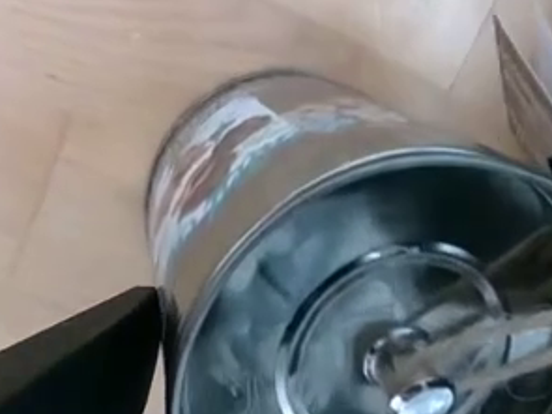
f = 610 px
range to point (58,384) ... 3.0 inches
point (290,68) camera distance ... 6.7 inches
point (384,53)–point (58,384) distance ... 5.2 inches
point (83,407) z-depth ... 3.3 inches
